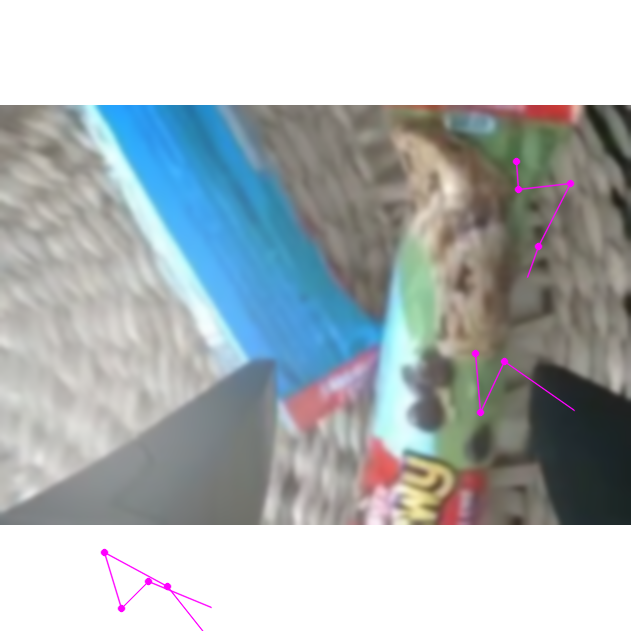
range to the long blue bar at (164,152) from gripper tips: 7.4 cm
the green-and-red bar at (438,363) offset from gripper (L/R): Right 0.6 cm
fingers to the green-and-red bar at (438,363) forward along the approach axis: 2.1 cm
